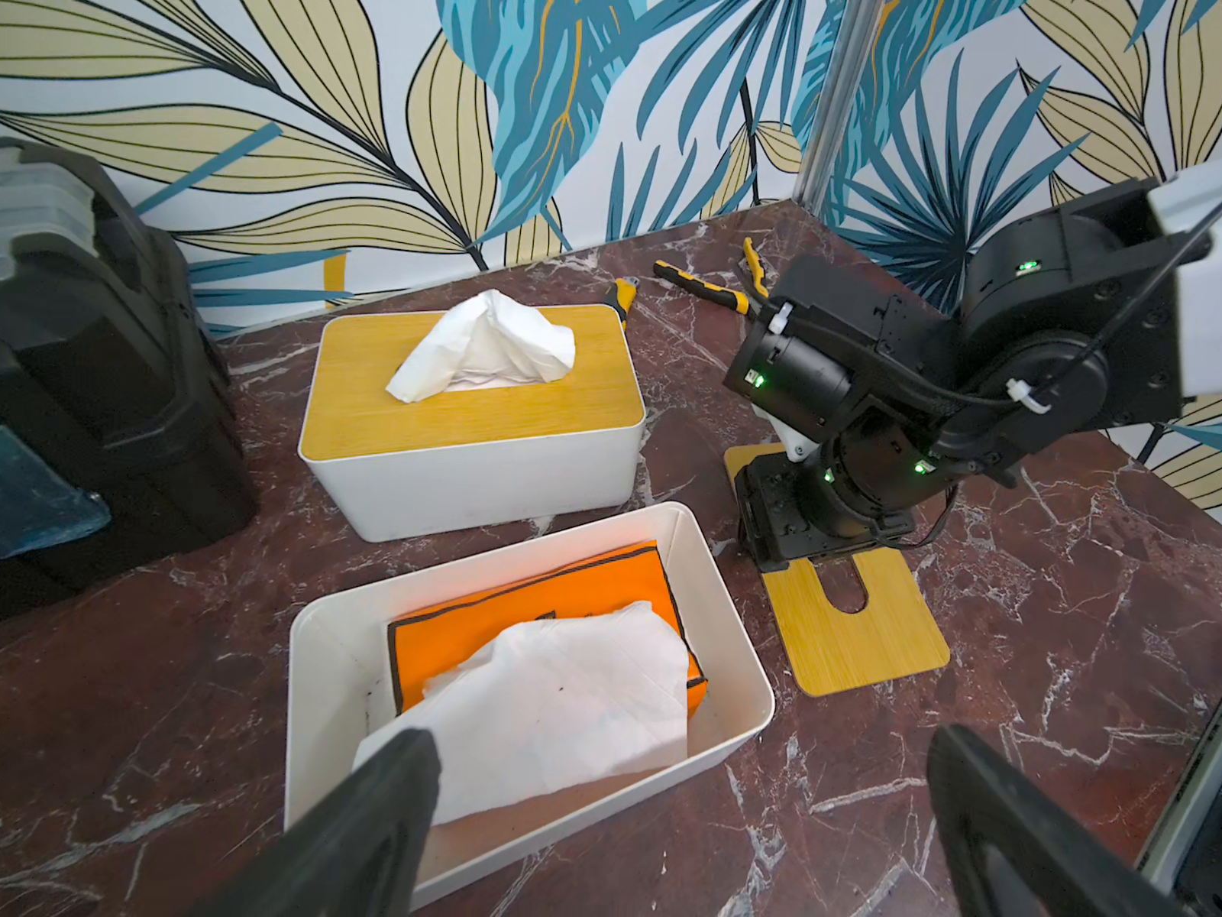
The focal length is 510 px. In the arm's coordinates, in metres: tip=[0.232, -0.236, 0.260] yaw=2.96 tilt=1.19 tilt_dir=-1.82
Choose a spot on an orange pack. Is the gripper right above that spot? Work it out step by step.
Orange pack: pixel (440, 635)
Going straight down, the gripper lands at: (602, 869)
Gap right in the picture ≈ -0.098 m
Gap up in the picture ≈ 0.086 m
Picture right, in the arm's axes = (cos(yaw), sin(yaw)) = (cos(2.96), sin(2.96)) = (-0.984, 0.181)
Picture up, in the arm's axes = (-sin(yaw), cos(yaw)) = (-0.181, -0.984)
Move = gap right × picture right + gap up × picture up = -0.098 × (-0.984, 0.181) + 0.086 × (-0.181, -0.984) = (0.081, -0.102) m
Target = tip + move = (0.232, -0.236) + (0.081, -0.102) = (0.313, -0.338) m
Distance to move = √(0.081² + (-0.102)²) = 0.130 m
Lined up (within 0.02 m)? 0.130 ≥ 0.02, so no
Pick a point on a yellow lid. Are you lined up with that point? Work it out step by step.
Yellow lid: pixel (358, 422)
Going straight down, the gripper lands at: (602, 869)
Gap right in the picture ≈ -0.176 m
Gap up in the picture ≈ 0.200 m
Picture right, in the arm's axes = (cos(yaw), sin(yaw)) = (cos(2.96), sin(2.96)) = (-0.984, 0.181)
Picture up, in the arm's axes = (-sin(yaw), cos(yaw)) = (-0.181, -0.984)
Move = gap right × picture right + gap up × picture up = -0.176 × (-0.984, 0.181) + 0.200 × (-0.181, -0.984) = (0.137, -0.229) m
Target = tip + move = (0.232, -0.236) + (0.137, -0.229) = (0.369, -0.465) m
Distance to move = √(0.137² + (-0.229)²) = 0.267 m
Lined up (within 0.02 m)? 0.267 ≥ 0.02, so no
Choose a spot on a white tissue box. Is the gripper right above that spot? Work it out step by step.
White tissue box: pixel (338, 632)
Going straight down, the gripper lands at: (602, 869)
Gap right in the picture ≈ -0.148 m
Gap up in the picture ≈ 0.085 m
Picture right, in the arm's axes = (cos(yaw), sin(yaw)) = (cos(2.96), sin(2.96)) = (-0.984, 0.181)
Picture up, in the arm's axes = (-sin(yaw), cos(yaw)) = (-0.181, -0.984)
Move = gap right × picture right + gap up × picture up = -0.148 × (-0.984, 0.181) + 0.085 × (-0.181, -0.984) = (0.130, -0.110) m
Target = tip + move = (0.232, -0.236) + (0.130, -0.110) = (0.362, -0.346) m
Distance to move = √(0.130² + (-0.110)²) = 0.170 m
Lined up (within 0.02 m)? 0.170 ≥ 0.02, so no
